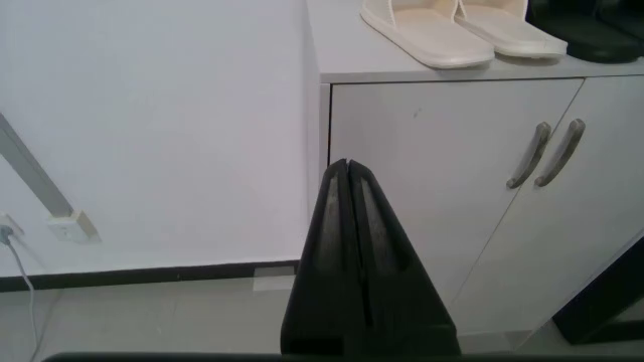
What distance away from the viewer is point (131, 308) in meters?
0.96

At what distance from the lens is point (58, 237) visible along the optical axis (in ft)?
2.68

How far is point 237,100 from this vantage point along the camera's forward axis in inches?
25.55

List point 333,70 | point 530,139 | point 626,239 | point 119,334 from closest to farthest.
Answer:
point 333,70 → point 530,139 → point 626,239 → point 119,334

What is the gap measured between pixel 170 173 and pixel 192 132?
0.13 metres

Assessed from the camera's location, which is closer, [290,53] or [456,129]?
[456,129]

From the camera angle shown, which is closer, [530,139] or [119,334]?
[530,139]

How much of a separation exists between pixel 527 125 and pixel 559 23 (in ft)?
0.42

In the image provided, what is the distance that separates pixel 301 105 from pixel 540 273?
0.57 meters

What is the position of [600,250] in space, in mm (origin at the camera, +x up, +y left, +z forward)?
(-121, -519, 585)

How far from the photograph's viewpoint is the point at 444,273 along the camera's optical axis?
0.58 metres

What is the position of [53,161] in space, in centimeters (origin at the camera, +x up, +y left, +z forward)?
(5.0, 56.8, 70.3)

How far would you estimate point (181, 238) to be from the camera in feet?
2.95

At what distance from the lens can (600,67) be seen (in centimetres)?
33.9

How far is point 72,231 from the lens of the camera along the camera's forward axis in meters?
0.81

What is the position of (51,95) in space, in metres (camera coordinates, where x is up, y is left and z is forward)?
(0.169, 0.498, 0.613)

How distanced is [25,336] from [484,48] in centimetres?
125.1

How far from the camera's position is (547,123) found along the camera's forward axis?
0.38 meters

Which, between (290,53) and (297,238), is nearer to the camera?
(290,53)

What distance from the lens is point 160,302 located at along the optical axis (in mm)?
970

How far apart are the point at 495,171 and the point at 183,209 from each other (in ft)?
2.31

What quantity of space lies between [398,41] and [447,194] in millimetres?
210

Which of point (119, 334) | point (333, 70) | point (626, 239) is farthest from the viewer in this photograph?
point (119, 334)
